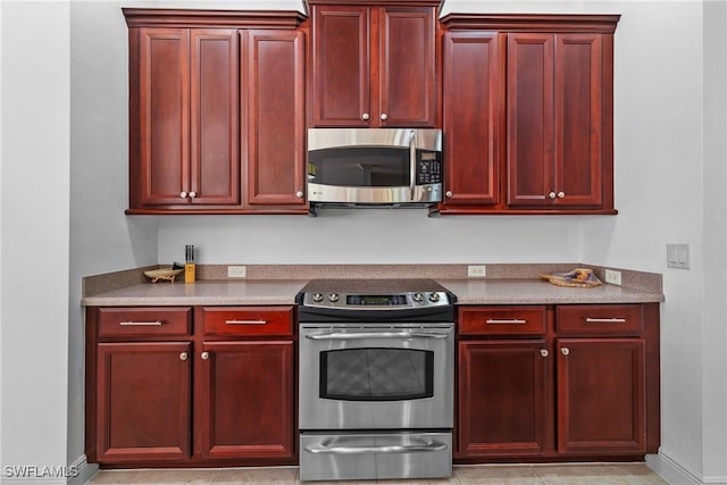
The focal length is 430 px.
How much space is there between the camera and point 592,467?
228 cm

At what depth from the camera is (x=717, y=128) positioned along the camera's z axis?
6.51ft

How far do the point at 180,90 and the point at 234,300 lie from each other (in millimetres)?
1306

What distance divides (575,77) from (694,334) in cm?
155

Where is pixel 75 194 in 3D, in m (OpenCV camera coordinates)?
(-1.39, -0.23, 2.09)

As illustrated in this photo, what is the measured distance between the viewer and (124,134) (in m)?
2.49

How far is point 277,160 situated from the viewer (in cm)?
255

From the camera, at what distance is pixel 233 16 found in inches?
98.7

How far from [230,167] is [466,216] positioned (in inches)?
60.9

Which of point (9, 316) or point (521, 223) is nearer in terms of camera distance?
point (9, 316)

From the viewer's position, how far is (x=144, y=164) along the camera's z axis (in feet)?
8.32

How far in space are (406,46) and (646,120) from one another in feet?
4.54

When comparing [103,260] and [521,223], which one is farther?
[521,223]

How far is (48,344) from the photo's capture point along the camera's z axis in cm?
205

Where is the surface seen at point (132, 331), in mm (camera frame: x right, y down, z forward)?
(-1162, 445, 2174)

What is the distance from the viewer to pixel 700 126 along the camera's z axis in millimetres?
2000

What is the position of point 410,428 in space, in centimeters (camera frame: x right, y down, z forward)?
(24, 94, 218)

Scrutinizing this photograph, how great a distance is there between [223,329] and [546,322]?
1.66 metres

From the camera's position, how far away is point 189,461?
2.22 meters

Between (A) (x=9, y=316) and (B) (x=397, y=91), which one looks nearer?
(A) (x=9, y=316)

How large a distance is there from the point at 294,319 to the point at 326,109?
1215 millimetres
